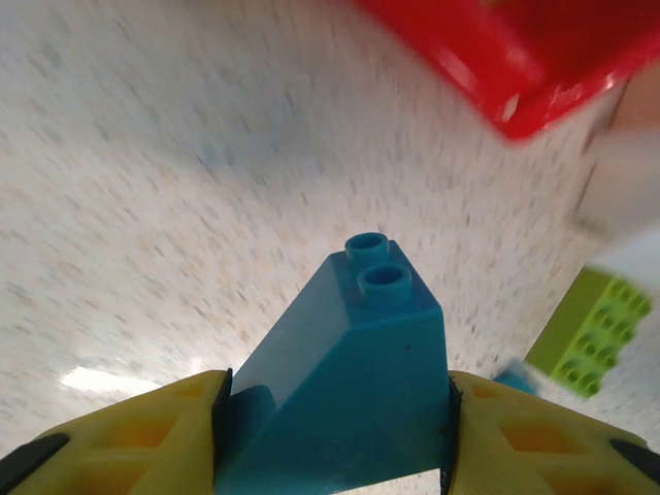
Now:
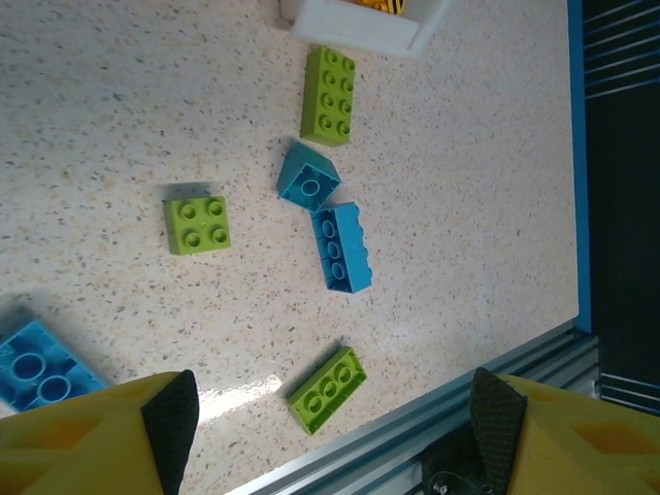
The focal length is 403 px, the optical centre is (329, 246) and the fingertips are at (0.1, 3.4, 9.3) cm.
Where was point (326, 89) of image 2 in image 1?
[594, 330]
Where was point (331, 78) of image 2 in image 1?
[607, 320]
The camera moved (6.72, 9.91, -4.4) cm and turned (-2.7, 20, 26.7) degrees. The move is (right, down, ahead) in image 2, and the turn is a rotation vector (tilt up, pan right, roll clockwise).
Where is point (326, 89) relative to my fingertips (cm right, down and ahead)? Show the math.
Match in image 1: (594, 330)
Lens distortion: small
With the camera's turn undone = (594, 330) rotated by (2.7, -20, -26.7) degrees = (432, 221)
Parallax in y = 221 − 89 = 132 px
Pixels from centre = 221 − 246 = -25 px
Depth = (focal length × move down − pixels from centre × move ahead) ÷ parallax = (403 × 9.91 − (-25) × (-4.4)) ÷ 132 = (3993.73 − 110) ÷ 132 = 3883.73 ÷ 132 = 29.4 cm
Right of the camera ≈ -0.3 cm
Down from the camera ≈ -11.6 cm
From the fingertips = (right, down, depth) − fingertips = (-0.3, -11.6, 29.4) − (0.1, 3.4, 9.3) = (-0.4, -15.0, 20.1) cm
Would the fingertips close on that exact spot? no
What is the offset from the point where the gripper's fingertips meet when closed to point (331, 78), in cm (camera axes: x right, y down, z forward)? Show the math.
Match in image 1: (607, 320)
Lens distortion: small
With the camera's turn undone = (607, 320) rotated by (2.7, -20, -26.7) degrees = (436, 208)
Parallax in y = 208 − 78 = 130 px
Pixels from centre = 208 − 246 = -38 px
Depth = (focal length × move down − pixels from centre × move ahead) ÷ parallax = (403 × 9.91 − (-38) × (-4.4)) ÷ 130 = (3993.73 − 167.2) ÷ 130 = 3826.53 ÷ 130 = 29.4 cm
Right of the camera = (x − centre x) × depth ÷ focal length = (331 − 329) × 29.4 ÷ 403 = 0.1 cm
Down from the camera = (y − centre y) × depth ÷ focal length = (78 − 246) × 29.4 ÷ 403 = -12.3 cm
From the fingertips = (right, down, depth) − fingertips = (0.1, -12.3, 29.4) − (0.1, 3.4, 9.3) = (0.0, -15.7, 20.1) cm
Would the fingertips close on that exact spot? no
